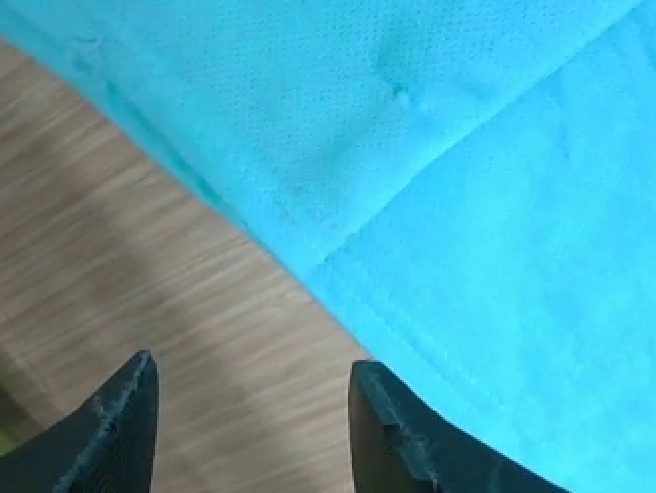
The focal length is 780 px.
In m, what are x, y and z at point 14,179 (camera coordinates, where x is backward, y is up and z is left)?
(-0.209, 0.018, 0.086)

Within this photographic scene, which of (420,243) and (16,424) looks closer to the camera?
(420,243)

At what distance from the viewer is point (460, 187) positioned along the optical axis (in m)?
0.20

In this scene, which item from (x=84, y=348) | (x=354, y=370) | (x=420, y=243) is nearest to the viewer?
(x=354, y=370)

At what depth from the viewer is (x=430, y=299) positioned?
0.720 feet

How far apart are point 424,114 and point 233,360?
0.09 meters

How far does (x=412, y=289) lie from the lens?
21.8 cm

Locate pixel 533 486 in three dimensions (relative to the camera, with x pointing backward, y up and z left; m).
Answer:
(-0.086, -0.026, -0.023)

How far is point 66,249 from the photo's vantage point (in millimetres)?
219

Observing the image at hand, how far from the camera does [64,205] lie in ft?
0.70

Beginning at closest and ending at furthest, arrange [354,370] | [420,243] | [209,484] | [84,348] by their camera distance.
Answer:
[354,370]
[420,243]
[84,348]
[209,484]

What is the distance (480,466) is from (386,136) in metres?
0.12

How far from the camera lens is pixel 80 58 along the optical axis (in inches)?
7.55

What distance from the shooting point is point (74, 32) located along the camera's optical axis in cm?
18.9

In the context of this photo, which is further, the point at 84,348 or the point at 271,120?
the point at 84,348

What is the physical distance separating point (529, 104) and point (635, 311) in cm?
6.8

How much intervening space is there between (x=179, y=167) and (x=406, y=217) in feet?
0.20

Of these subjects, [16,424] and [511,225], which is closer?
[511,225]

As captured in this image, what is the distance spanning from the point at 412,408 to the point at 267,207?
105mm

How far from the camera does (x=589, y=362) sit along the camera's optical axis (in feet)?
0.74

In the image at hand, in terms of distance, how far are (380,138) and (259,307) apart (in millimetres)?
62

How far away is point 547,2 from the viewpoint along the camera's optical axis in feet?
0.59

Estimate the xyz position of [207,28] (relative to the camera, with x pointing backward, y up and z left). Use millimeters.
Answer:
(-187, 52, 29)
